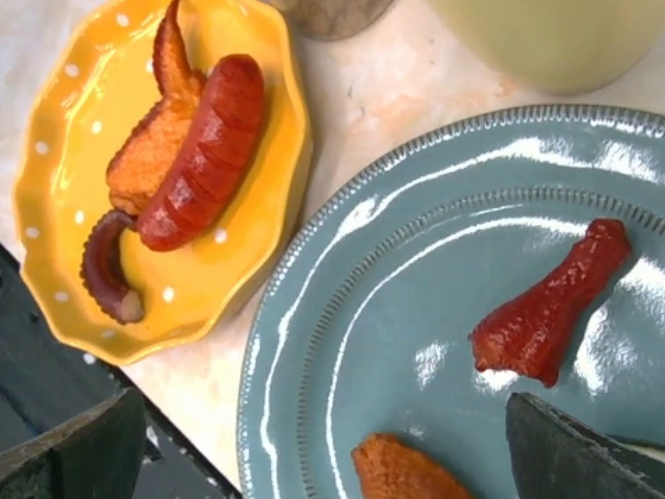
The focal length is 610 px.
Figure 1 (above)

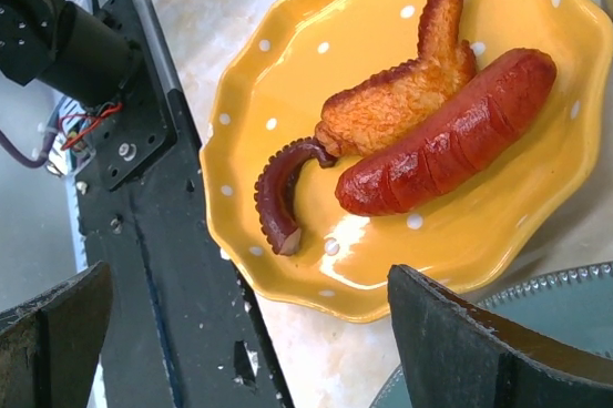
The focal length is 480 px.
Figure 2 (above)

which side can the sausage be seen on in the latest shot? right
